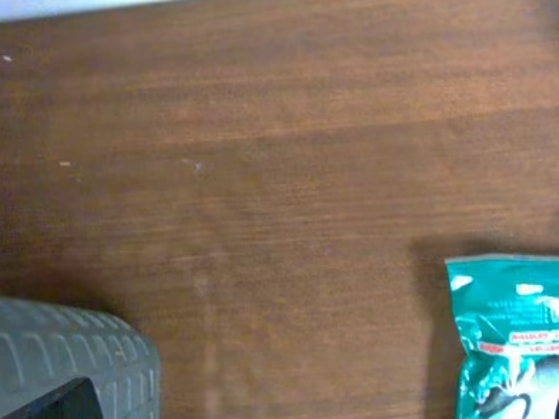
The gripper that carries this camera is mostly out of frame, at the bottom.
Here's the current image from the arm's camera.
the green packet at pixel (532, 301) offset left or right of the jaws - Right: 0.15 meters.
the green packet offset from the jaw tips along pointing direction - 0.22 meters.
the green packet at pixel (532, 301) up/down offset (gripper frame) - Down: 0.13 meters.
